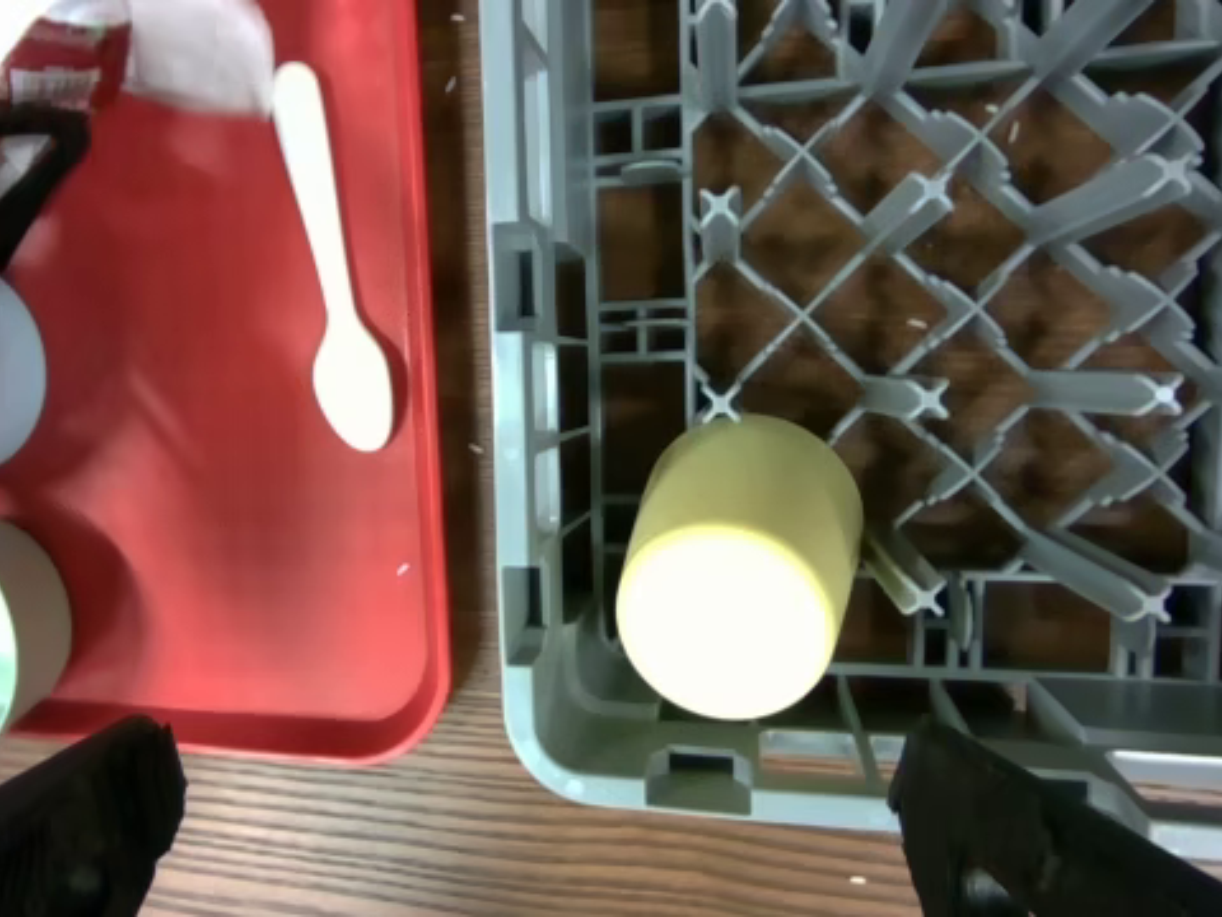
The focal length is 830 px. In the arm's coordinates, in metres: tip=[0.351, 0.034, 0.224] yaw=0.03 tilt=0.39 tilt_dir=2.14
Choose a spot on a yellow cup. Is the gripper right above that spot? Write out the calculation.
Yellow cup: at (739, 561)
Spot straight below the gripper: (635, 542)
Gap right in the picture ≈ 0.027 m
Gap up in the picture ≈ -0.002 m
Picture right, in the arm's axes = (cos(yaw), sin(yaw)) = (cos(0.03), sin(0.03)) = (1.000, 0.030)
Picture up, in the arm's axes = (-sin(yaw), cos(yaw)) = (-0.030, 1.000)
Move = gap right × picture right + gap up × picture up = 0.027 × (1.000, 0.030) + (-0.002) × (-0.030, 1.000) = (0.027, -0.001) m
Target = tip + move = (0.351, 0.034) + (0.027, -0.001) = (0.378, 0.033) m
Distance to move = √(0.027² + (-0.001)²) = 0.027 m
Lined up (within 0.02 m)? 0.027 ≥ 0.02, so no
